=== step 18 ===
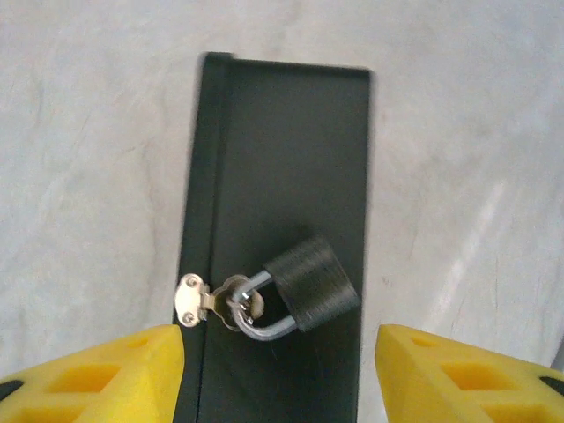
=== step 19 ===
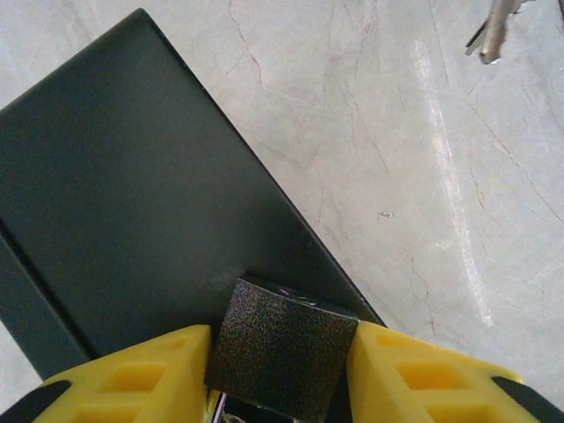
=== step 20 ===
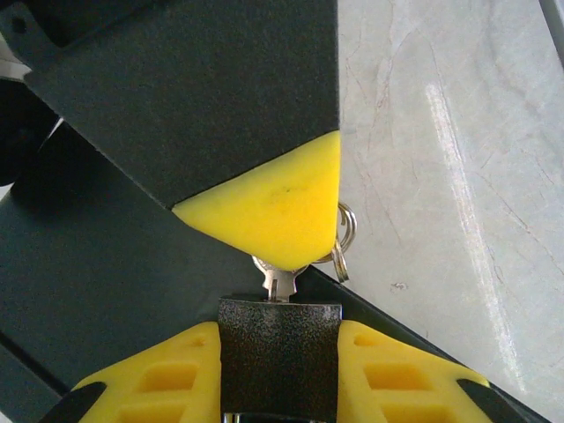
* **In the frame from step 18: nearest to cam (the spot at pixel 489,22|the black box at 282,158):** The black box at 282,158.
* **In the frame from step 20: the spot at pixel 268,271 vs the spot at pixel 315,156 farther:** The spot at pixel 268,271.
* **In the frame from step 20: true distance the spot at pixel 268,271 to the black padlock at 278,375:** 2.7 centimeters.
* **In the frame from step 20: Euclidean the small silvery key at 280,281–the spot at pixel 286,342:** 1.7 centimeters.
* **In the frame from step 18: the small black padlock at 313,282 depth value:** 14.3 centimeters.
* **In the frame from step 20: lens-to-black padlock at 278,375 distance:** 8.3 centimeters.
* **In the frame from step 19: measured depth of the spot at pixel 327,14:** 27.2 centimeters.
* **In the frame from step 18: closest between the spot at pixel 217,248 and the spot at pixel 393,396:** The spot at pixel 393,396.
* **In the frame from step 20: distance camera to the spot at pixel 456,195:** 26.6 centimeters.
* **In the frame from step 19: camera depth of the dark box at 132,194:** 9.8 centimeters.
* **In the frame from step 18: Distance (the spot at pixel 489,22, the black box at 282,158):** 32.7 centimeters.
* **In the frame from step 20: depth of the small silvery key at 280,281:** 9.6 centimeters.
